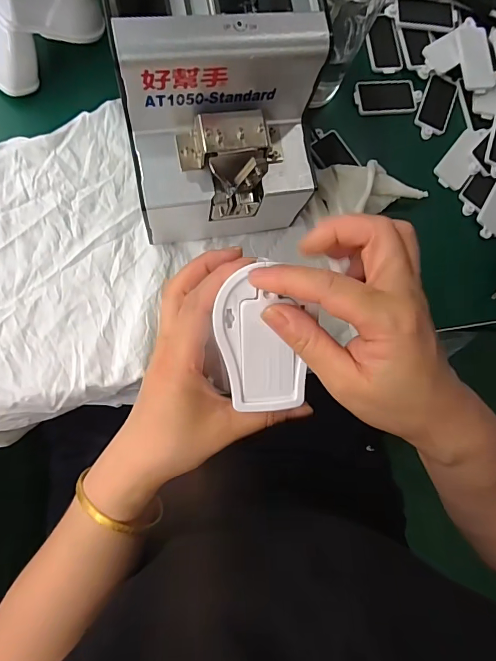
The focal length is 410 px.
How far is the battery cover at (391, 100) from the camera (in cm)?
40.5
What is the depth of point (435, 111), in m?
0.406
